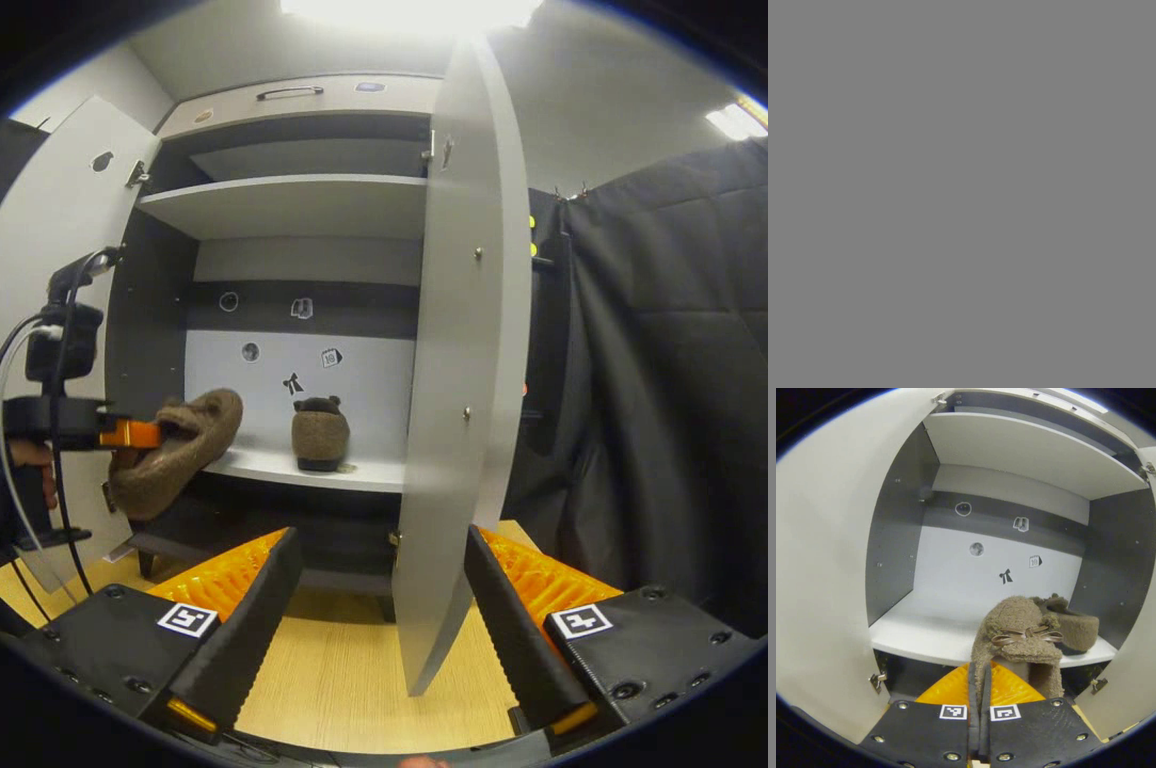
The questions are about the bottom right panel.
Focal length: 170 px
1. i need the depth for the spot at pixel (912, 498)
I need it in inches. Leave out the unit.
12.5
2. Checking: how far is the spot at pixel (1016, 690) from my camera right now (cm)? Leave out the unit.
8.2
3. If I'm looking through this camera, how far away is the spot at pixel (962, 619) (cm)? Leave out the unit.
35.5
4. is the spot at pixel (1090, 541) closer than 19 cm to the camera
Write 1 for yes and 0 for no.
0
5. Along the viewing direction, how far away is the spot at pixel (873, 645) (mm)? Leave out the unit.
212
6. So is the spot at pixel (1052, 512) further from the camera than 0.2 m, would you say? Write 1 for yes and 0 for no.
1
